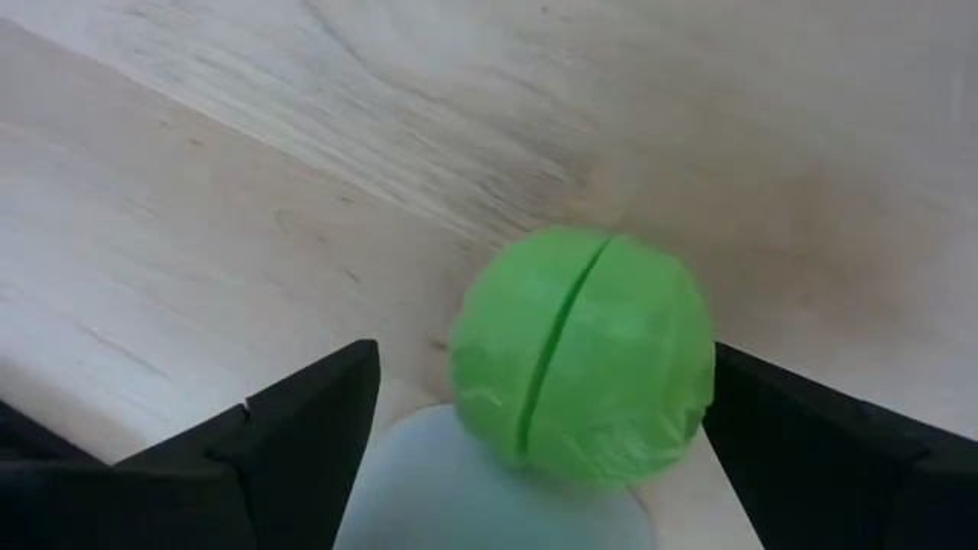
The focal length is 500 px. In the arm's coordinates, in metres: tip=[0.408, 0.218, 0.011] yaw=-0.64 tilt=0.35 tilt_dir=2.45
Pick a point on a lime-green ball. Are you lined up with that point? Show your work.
Lime-green ball: pixel (582, 356)
Going straight down, the gripper lands at: (538, 366)
Error right in the image ≈ 0.012 m
Error up in the image ≈ 0.015 m
Image right, in the arm's axes = (cos(yaw), sin(yaw)) = (cos(-0.64), sin(-0.64)) = (0.802, -0.597)
Image up, in the arm's axes = (-sin(yaw), cos(yaw)) = (0.597, 0.802)
Move = error right × image right + error up × image up = 0.012 × (0.802, -0.597) + 0.015 × (0.597, 0.802) = (0.019, 0.005) m
Goal = tip + move = (0.408, 0.218) + (0.019, 0.005) = (0.427, 0.223) m
Length of the move = √(0.019² + 0.005²) = 0.01965 m
Lined up (within 0.02 m)? 0.01965 < 0.02, so yes
